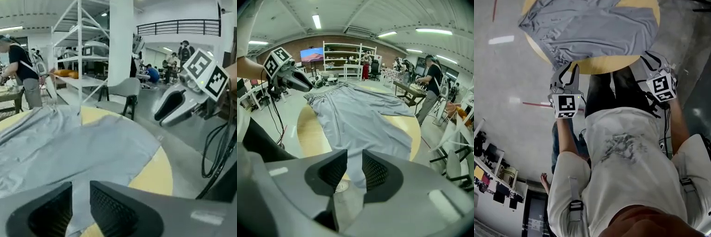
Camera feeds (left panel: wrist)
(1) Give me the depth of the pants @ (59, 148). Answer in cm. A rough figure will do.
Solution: About 26 centimeters from the camera.
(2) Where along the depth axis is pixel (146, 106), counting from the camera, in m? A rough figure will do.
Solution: 2.32 meters or so.
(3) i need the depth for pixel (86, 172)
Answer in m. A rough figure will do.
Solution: It's 0.22 meters away.
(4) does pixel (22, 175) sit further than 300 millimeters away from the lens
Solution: no
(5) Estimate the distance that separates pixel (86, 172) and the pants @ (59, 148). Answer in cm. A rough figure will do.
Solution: Roughly 10 centimeters.
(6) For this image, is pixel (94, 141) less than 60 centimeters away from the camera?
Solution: yes
